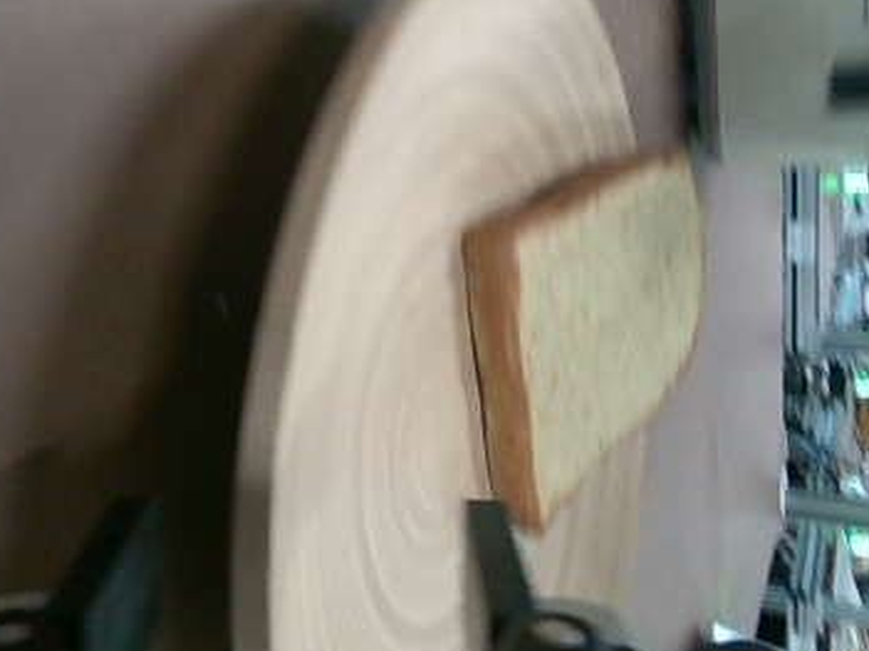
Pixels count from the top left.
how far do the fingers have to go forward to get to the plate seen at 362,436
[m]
0.093 metres forward.
